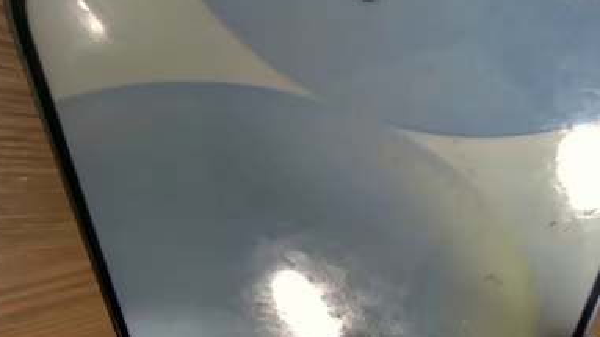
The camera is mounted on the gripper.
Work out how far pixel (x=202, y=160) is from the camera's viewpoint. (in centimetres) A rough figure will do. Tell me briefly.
7 centimetres, roughly.

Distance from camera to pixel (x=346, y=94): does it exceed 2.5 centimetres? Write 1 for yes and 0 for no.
1

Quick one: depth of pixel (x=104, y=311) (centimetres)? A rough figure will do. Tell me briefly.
Roughly 27 centimetres.

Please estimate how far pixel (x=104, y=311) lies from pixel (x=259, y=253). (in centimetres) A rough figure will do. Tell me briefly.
Just about 23 centimetres.

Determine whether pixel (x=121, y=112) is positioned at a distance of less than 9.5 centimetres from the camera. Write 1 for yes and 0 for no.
1

